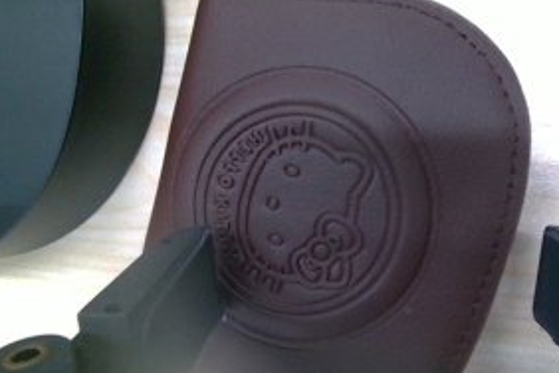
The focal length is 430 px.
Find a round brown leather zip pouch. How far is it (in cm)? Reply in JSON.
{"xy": [347, 157], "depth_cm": 9.4}
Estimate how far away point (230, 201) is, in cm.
10.1
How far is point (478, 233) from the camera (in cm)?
9.2
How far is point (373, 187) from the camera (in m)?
0.10
